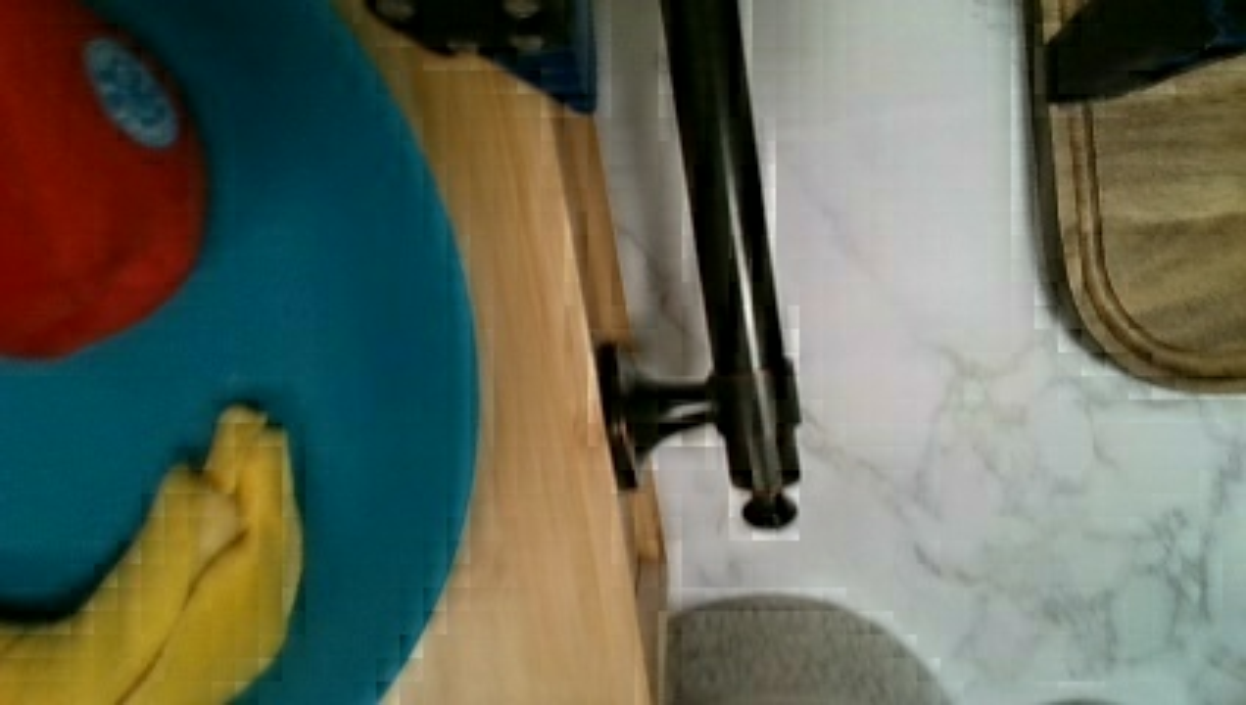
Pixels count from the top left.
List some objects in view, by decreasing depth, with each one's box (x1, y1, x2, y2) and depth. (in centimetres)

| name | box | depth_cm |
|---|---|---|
| gray round mat | [664, 596, 952, 705] | 32.4 |
| wooden cutting board | [1029, 0, 1246, 391] | 31.5 |
| black metal handle | [661, 0, 799, 526] | 25.6 |
| blue plate | [0, 0, 476, 705] | 20.7 |
| yellow banana | [0, 408, 303, 705] | 20.0 |

